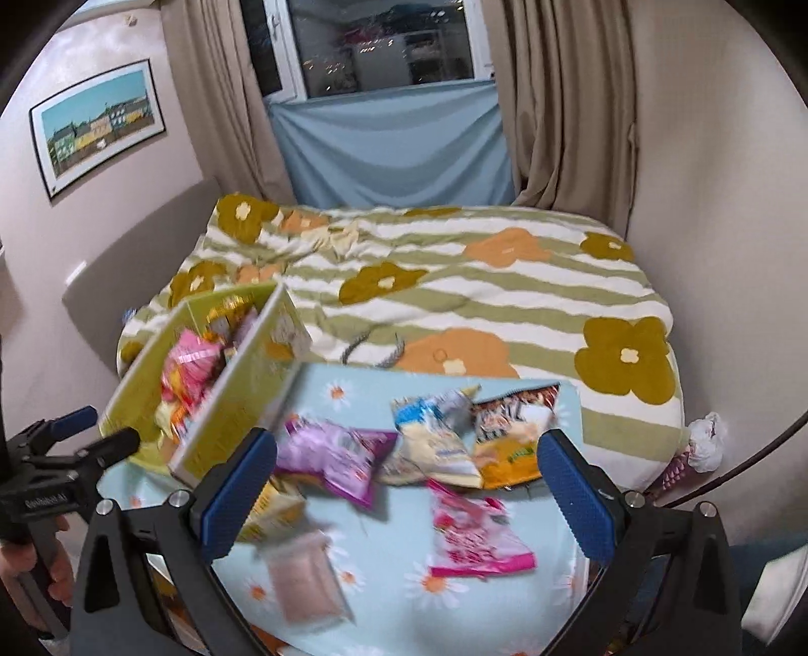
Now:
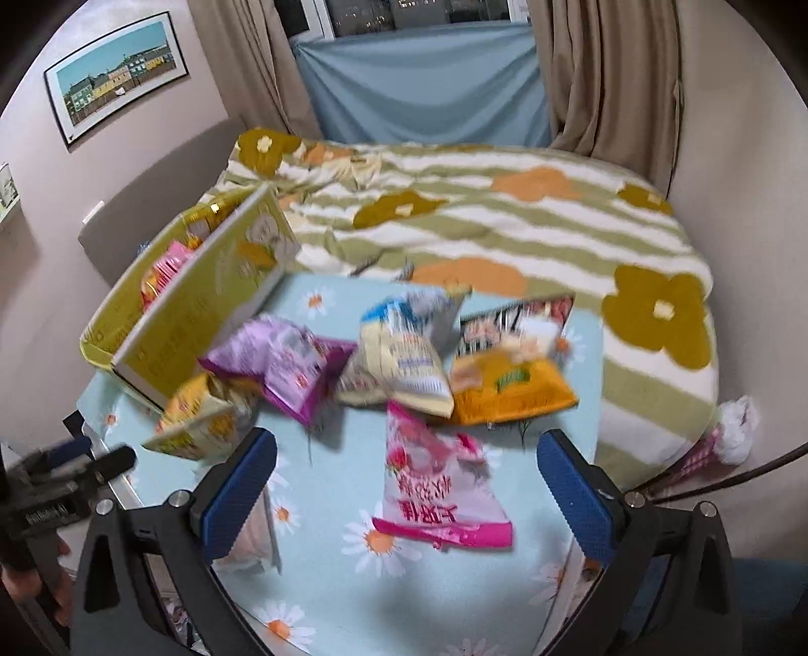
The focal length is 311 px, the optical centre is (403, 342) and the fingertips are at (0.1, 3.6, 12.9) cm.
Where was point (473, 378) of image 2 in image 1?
[491, 456]
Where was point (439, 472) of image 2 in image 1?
[479, 527]
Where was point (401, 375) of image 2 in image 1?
[440, 461]
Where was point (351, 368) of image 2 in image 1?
[396, 459]
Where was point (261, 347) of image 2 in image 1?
[319, 449]
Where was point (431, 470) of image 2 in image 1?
[472, 526]
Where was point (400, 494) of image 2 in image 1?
[449, 547]
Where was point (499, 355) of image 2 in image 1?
[510, 439]
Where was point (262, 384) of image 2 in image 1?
[322, 479]
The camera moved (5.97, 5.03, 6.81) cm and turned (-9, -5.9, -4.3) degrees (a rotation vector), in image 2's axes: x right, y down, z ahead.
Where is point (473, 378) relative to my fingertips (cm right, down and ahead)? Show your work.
Same point in image 1: (491, 456)
Lens distortion: too large to triangulate
Estimated depth ≈ 22.7 cm
Right of the camera ≈ 5.3 cm
Down from the camera ≈ 2.6 cm
From the fingertips = (right, down, depth) − fingertips = (5.3, 2.6, 22.7) − (0.1, 3.6, 12.9) = (5.2, -1.0, 9.8) cm
Between the fingers? no
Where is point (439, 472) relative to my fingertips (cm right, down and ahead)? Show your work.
Same point in image 1: (479, 527)
Lens distortion: too large to triangulate
Estimated depth ≈ 18.6 cm
Right of the camera ≈ 2.3 cm
Down from the camera ≈ 8.3 cm
From the fingertips = (right, down, depth) − fingertips = (2.3, 8.3, 18.6) − (0.1, 3.6, 12.9) = (2.2, 4.7, 5.7) cm
Between the fingers? no
